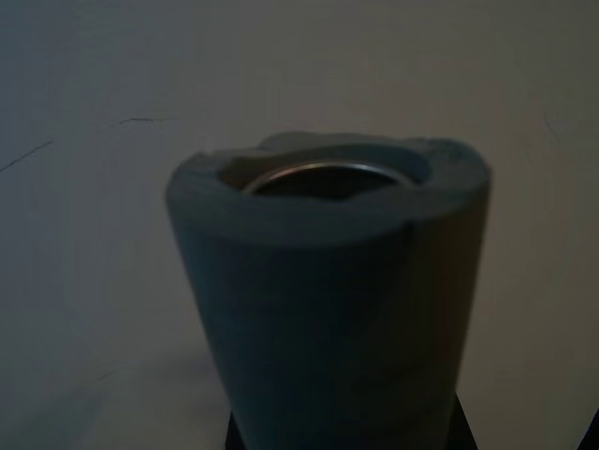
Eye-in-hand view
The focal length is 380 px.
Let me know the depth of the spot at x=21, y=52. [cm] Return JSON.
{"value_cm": 15.3}
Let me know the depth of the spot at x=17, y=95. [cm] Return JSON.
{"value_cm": 16.0}
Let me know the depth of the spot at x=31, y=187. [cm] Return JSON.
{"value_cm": 17.9}
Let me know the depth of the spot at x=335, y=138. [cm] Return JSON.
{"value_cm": 17.4}
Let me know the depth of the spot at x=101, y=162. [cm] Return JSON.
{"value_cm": 17.7}
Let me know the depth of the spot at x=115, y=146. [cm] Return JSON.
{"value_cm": 17.4}
